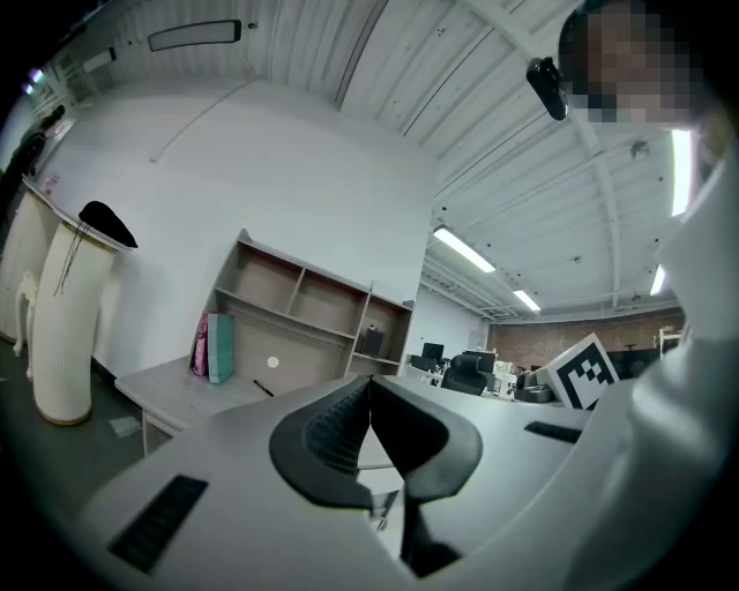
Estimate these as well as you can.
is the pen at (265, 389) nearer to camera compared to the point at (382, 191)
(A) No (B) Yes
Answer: B
